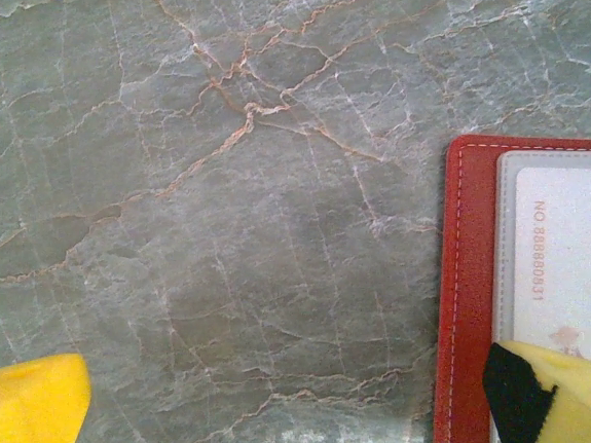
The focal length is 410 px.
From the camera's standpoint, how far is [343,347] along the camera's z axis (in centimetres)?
12.5

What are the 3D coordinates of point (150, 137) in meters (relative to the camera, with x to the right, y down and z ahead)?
(-0.049, -0.028, 0.133)

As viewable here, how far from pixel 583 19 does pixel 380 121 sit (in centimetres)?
6.5

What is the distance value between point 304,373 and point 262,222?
1.92 inches

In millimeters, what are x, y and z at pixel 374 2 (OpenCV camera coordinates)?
(25, -69, 127)

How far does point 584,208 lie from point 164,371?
0.435 ft

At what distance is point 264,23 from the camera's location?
5.12 inches

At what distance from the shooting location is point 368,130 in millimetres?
126

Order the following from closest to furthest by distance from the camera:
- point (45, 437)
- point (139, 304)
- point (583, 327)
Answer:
point (45, 437), point (583, 327), point (139, 304)

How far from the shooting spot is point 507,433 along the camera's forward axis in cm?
8.8

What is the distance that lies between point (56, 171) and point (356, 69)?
107 millimetres

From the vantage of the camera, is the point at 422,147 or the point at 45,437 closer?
the point at 45,437

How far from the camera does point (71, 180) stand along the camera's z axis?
13.5 cm

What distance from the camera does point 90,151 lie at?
135 millimetres

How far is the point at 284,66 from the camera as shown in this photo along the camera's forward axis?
0.129 meters

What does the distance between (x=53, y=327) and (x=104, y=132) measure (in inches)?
2.71

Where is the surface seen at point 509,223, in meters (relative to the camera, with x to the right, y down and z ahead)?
(0.059, 0.001, 0.113)

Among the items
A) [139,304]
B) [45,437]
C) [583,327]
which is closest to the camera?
[45,437]

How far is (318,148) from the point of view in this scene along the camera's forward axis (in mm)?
127

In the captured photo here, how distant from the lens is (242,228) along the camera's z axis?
129 mm

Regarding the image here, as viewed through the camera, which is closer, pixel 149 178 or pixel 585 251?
pixel 585 251

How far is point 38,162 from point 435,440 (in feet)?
0.513
